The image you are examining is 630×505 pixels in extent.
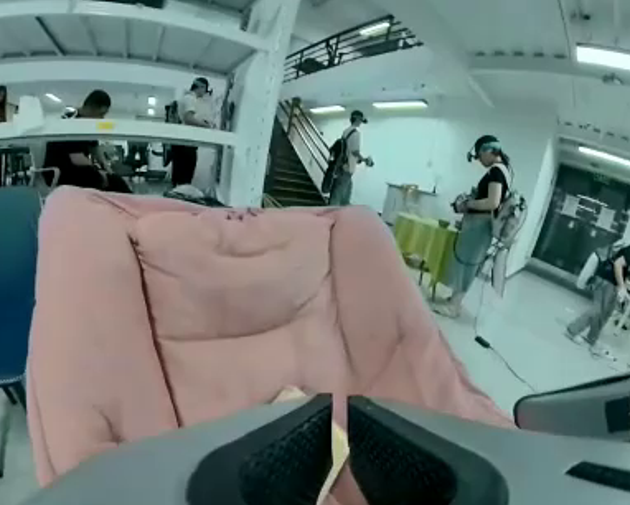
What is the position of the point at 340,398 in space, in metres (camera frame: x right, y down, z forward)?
(0.046, 0.285, 0.435)

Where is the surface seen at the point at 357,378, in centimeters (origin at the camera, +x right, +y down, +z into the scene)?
(8.4, 26.0, 46.8)

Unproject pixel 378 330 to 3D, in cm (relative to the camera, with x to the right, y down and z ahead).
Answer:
(12.6, 15.7, 47.2)

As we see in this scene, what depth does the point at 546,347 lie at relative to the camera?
1.73m

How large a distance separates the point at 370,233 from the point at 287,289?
0.729 feet

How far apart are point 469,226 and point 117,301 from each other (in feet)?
6.59

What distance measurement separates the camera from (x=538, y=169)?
8.832ft

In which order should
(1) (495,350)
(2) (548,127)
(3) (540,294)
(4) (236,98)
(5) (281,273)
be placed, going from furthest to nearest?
(3) (540,294) > (2) (548,127) > (1) (495,350) > (4) (236,98) > (5) (281,273)

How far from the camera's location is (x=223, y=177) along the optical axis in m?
1.43

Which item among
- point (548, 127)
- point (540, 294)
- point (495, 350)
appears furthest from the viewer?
point (540, 294)

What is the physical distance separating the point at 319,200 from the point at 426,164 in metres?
1.95

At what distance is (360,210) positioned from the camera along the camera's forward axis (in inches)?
22.67

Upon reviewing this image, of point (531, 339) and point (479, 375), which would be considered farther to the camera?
point (531, 339)

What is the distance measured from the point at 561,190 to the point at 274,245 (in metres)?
6.49

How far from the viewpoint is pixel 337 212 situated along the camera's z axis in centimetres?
56.7

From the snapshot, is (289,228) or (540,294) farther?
(540,294)

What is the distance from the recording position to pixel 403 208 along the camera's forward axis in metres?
4.07

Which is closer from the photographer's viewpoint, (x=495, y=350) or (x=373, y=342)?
(x=373, y=342)

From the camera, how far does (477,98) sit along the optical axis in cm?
313.2

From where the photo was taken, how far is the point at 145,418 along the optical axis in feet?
0.77

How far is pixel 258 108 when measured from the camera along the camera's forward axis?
1.32m

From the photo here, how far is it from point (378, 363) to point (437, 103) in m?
4.58

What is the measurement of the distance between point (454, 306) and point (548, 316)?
6.114 feet
